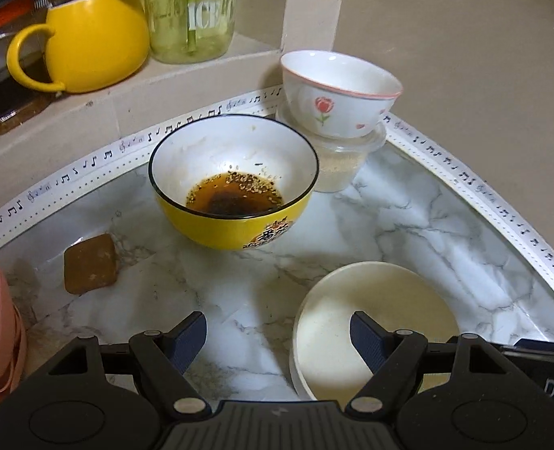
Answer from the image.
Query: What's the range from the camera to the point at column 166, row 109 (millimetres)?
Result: 244
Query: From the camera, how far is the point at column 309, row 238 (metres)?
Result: 0.276
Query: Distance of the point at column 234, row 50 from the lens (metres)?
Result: 0.269
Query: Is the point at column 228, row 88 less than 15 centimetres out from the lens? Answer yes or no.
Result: no
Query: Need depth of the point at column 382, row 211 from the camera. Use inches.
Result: 12.2
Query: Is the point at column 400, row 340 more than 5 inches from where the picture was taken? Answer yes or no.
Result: no
